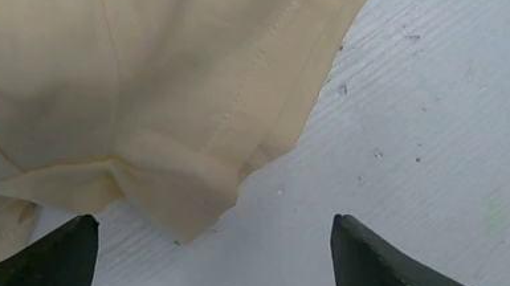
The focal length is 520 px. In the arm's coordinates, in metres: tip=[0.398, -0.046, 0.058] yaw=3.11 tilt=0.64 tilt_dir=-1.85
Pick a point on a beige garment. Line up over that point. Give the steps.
Beige garment: pixel (69, 37)
Where the gripper would land: (205, 196)
Error right in the picture ≈ -0.038 m
Error up in the picture ≈ 0.052 m
Picture right, in the arm's axes = (cos(yaw), sin(yaw)) = (cos(3.11), sin(3.11)) = (-1.000, 0.032)
Picture up, in the arm's axes = (-sin(yaw), cos(yaw)) = (-0.032, -1.000)
Move = error right · picture right + error up · picture up = -0.038 · (-1.000, 0.032) + 0.052 · (-0.032, -1.000) = (0.036, -0.053) m
New position = tip + move = (0.398, -0.046) + (0.036, -0.053) = (0.434, -0.099) m
Length of the move = √(0.036² + (-0.053)²) = 0.064 m
Lined up to begin with (within 0.02 m)? 0.064 ≥ 0.02, so no
